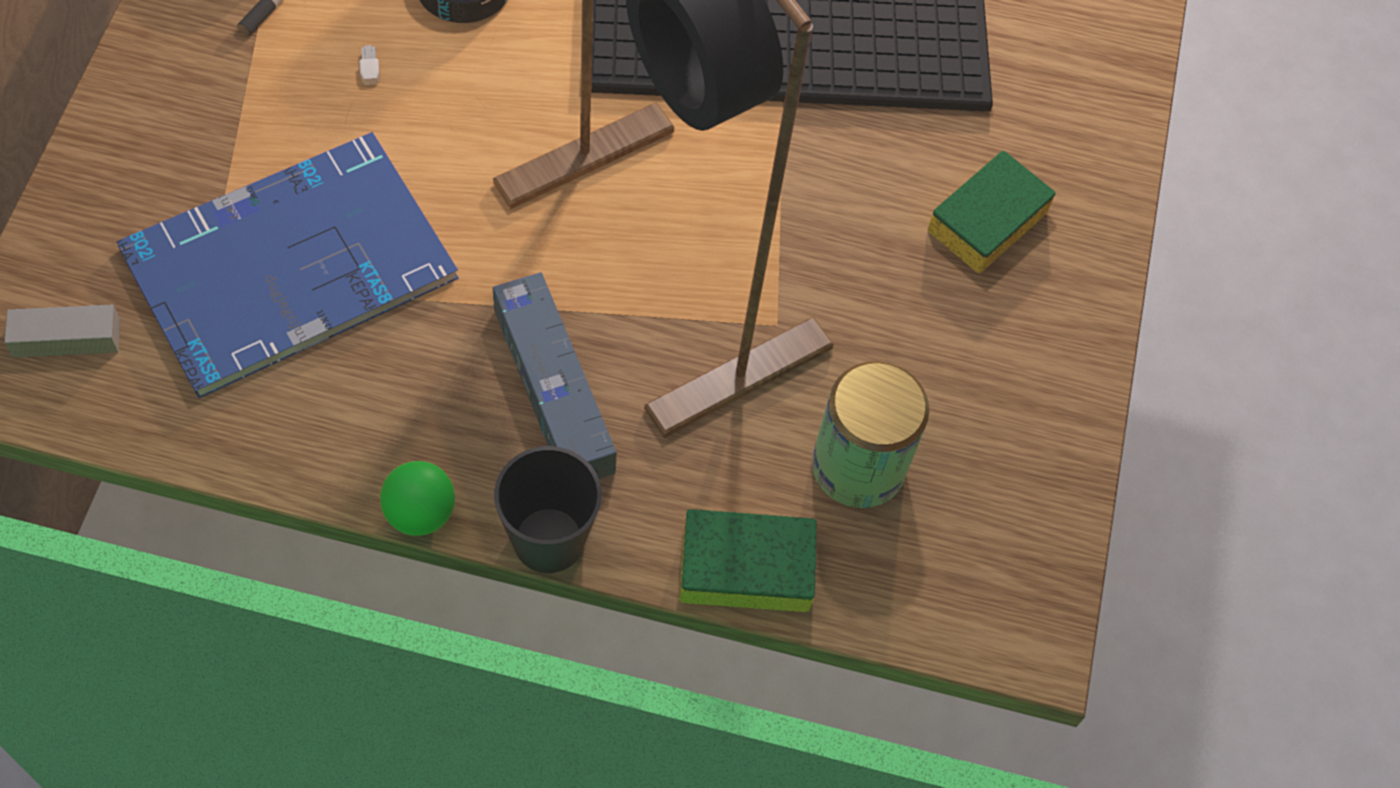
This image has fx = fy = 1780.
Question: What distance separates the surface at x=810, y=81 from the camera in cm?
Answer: 154

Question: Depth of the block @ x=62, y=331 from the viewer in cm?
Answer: 137

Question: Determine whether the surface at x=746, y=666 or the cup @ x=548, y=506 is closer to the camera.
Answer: cup @ x=548, y=506

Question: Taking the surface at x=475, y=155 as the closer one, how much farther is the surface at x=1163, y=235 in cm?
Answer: 81

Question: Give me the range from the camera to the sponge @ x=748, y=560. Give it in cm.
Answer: 131

